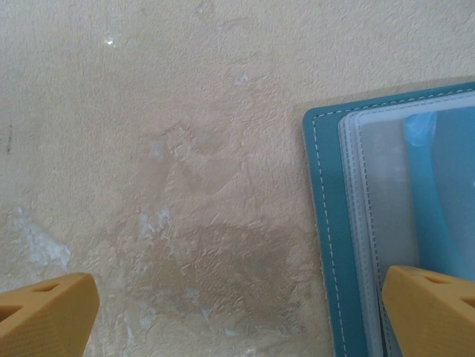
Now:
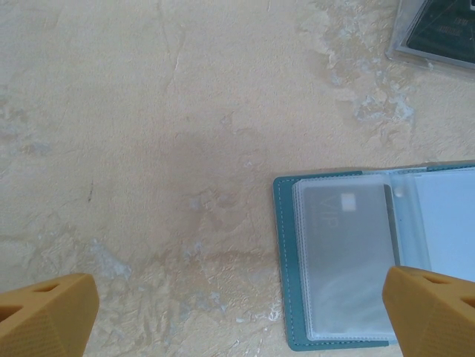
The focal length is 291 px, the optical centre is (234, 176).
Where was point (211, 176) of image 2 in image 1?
[183, 103]
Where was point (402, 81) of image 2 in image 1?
out of view
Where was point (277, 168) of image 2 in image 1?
[293, 83]
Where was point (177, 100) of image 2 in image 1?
out of view
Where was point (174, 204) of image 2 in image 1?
[127, 151]
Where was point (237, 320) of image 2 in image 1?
[228, 332]
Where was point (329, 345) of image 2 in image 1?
out of view
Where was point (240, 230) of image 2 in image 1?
[231, 191]
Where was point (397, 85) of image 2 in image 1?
out of view
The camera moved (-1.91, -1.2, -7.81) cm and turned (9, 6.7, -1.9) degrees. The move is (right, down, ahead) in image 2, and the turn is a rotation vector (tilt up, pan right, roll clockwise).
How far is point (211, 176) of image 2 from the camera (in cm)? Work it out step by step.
Same point in image 1: (183, 103)
Lens distortion: small
With the camera's turn undone = (183, 103) rotated by (-9, -6.7, 1.9) degrees = (151, 147)
Parallax in x = 151 − 211 = -60 px
Pixels from centre = 151 − 234 = -83 px
Depth = (focal length × move right − pixels from centre × move ahead) / parallax = (291 × (-1.91) − (-83) × (-7.81)) / (-60) = (-555.81 − 648.23) / (-60) = -1204.04 / (-60) = 20.1 cm
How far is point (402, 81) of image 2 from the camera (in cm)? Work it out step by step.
Same point in image 1: out of view, so can't triangulate
Depth by eye ≈ 20.7 cm
